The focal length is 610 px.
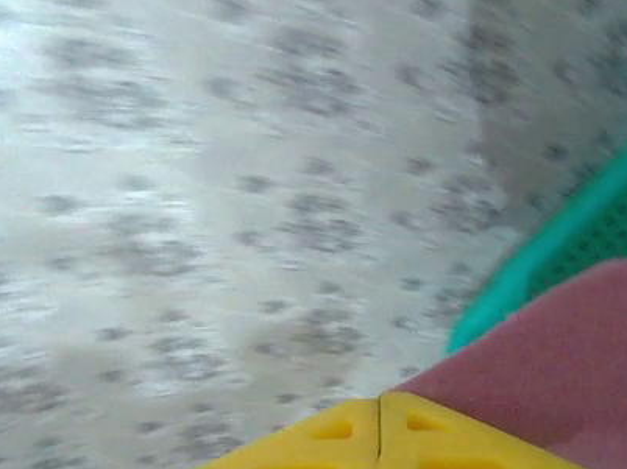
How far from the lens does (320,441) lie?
3.08 inches

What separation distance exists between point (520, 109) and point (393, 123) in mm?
72

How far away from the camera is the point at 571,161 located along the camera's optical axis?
1.125 feet

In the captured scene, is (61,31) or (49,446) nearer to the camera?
(61,31)

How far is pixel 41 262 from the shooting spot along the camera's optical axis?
0.29 m

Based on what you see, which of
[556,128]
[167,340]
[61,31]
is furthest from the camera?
[167,340]

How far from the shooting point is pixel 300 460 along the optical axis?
0.242 feet

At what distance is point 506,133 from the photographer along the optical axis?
31.7cm

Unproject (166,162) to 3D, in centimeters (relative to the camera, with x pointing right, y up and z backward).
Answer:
(-6.5, 3.2, -27.8)

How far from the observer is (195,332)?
35.0cm

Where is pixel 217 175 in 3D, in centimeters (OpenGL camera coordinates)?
(-4.4, 2.8, -28.8)

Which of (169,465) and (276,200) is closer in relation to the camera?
(276,200)

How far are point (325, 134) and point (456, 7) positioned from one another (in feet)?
0.28

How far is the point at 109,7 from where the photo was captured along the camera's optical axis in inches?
9.06

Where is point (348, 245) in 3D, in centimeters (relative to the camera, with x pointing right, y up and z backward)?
(2.0, -0.6, -33.8)

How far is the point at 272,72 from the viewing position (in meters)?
0.26

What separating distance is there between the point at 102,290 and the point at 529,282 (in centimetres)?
24.0

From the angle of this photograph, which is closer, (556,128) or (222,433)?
(556,128)

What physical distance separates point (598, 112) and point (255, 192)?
19.5 cm

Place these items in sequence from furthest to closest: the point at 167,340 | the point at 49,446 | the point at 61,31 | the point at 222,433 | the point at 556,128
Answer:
the point at 222,433 > the point at 49,446 > the point at 167,340 > the point at 556,128 > the point at 61,31

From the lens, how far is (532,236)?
1.226ft

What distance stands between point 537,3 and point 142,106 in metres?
0.18

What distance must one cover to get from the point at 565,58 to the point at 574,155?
0.220 ft
